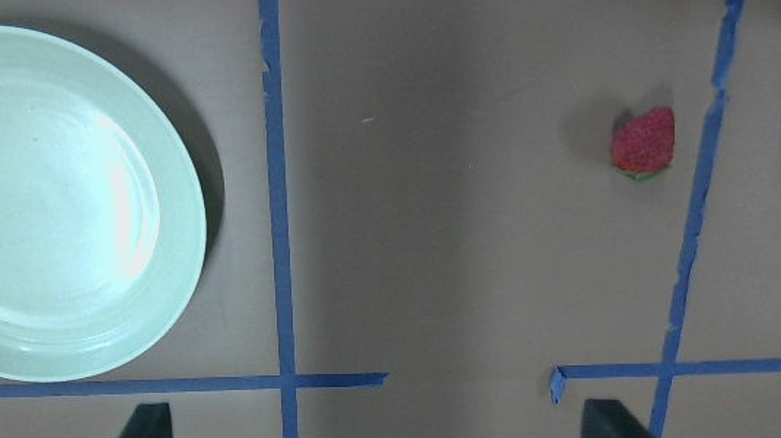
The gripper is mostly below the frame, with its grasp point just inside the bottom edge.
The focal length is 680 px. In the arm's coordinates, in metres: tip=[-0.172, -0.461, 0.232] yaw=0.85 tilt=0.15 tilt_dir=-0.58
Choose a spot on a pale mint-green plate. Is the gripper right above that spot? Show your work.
Pale mint-green plate: pixel (28, 210)
Where the gripper would land: (346, 175)
Error right in the image ~ -0.177 m
Error up in the image ~ -0.016 m
Image right, in the arm's axes = (cos(yaw), sin(yaw)) = (cos(0.85), sin(0.85)) = (0.660, 0.751)
Image up, in the arm's axes = (-sin(yaw), cos(yaw)) = (-0.751, 0.660)
Move = error right * image right + error up * image up = -0.177 * (0.660, 0.751) + (-0.016) * (-0.751, 0.660) = (-0.105, -0.143) m
Target = tip + move = (-0.172, -0.461) + (-0.105, -0.143) = (-0.277, -0.604) m
Length of the move = sqrt((-0.105)**2 + (-0.143)**2) = 0.177 m
Lined up (within 0.02 m)? 0.177 >= 0.02, so no
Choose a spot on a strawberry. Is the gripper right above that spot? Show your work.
Strawberry: pixel (643, 144)
Where the gripper would land: (346, 175)
Error right in the image ~ 0.150 m
Error up in the image ~ 0.020 m
Image right, in the arm's axes = (cos(yaw), sin(yaw)) = (cos(0.85), sin(0.85)) = (0.660, 0.751)
Image up, in the arm's axes = (-sin(yaw), cos(yaw)) = (-0.751, 0.660)
Move = error right * image right + error up * image up = 0.150 * (0.660, 0.751) + 0.020 * (-0.751, 0.660) = (0.084, 0.126) m
Target = tip + move = (-0.172, -0.461) + (0.084, 0.126) = (-0.088, -0.335) m
Length of the move = sqrt(0.084**2 + 0.126**2) = 0.151 m
Lined up (within 0.02 m)? 0.151 >= 0.02, so no
